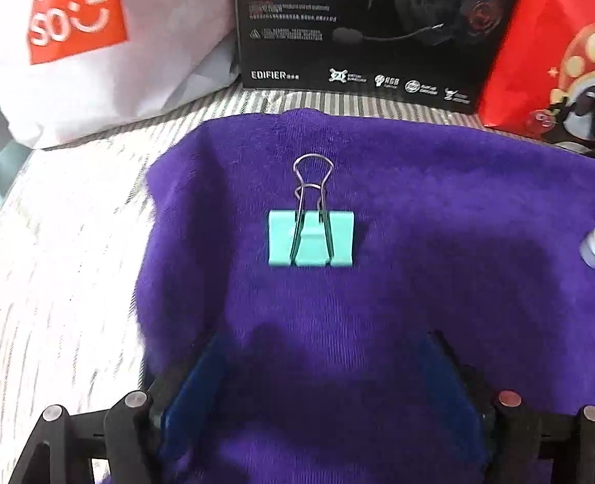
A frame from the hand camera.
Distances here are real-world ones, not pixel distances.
the spot at <140, 249> to the spot at <273, 320> straight line:
93 mm
camera depth of the spot at <482, 277>:
154 mm
depth excess of the spot at <379, 358> over the spot at <456, 362>:
50 mm
measured depth of the spot at <231, 52>:
225 mm
